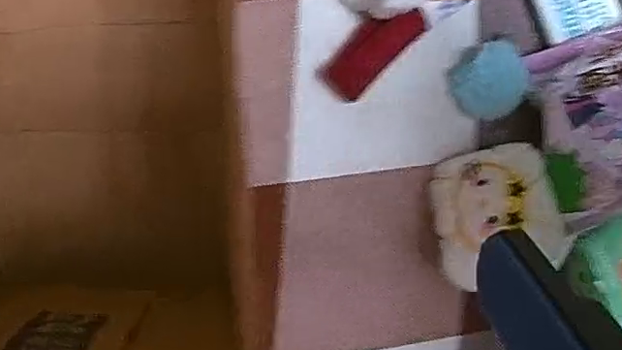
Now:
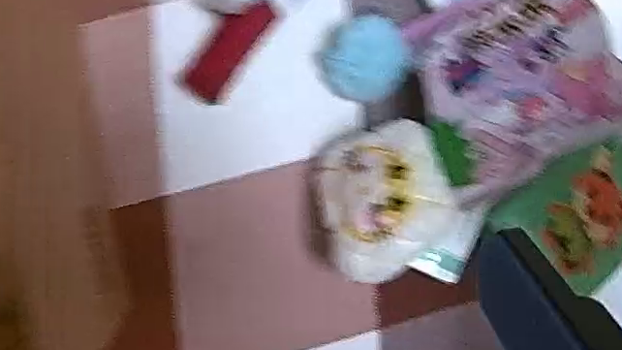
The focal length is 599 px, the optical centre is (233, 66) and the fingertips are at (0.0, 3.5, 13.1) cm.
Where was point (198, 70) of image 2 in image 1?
[340, 67]
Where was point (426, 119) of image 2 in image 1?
[543, 146]
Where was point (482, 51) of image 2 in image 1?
[598, 91]
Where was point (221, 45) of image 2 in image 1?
[366, 46]
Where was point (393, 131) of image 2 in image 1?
[512, 152]
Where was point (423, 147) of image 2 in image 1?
[538, 171]
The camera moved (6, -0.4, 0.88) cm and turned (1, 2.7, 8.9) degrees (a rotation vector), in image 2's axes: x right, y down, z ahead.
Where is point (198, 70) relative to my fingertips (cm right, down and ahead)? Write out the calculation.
Same point in image 1: (340, 67)
Lens distortion: small
Without the rotation = (340, 67) rotated by (-1, -2.7, -8.9) degrees = (311, 63)
Disparity in x = 311 - 198 = 113 px
Pixels from centre = 311 - 233 = 78 px
Depth = (focal length * move right - pixels from centre * move ahead) / disparity = (599 * 6 - 78 * 0.88) / 113 = (3594 - 68.64) / 113 = 3525.36 / 113 = 31.2 cm
Right of the camera = (x - centre x) * depth / focal length = (198 - 233) * 31.2 / 599 = -1.8 cm
Down from the camera = (y - centre y) * depth / focal length = (70 - 66) * 31.2 / 599 = 0.2 cm
Offset = (right, down, depth) - fingertips = (-1.8, 0.2, 31.2) - (0.0, 3.5, 13.1) = (-1.8, -3.3, 18.1) cm
Between the fingers? no
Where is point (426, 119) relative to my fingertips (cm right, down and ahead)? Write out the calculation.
Same point in image 1: (543, 146)
Lens distortion: too large to triangulate
Estimated depth ≈ 31.5 cm
Right of the camera ≈ 10.6 cm
Down from the camera ≈ 2.9 cm
Offset = (right, down, depth) - fingertips = (10.6, 2.9, 31.5) - (0.0, 3.5, 13.1) = (10.6, -0.6, 18.4) cm
Between the fingers? no
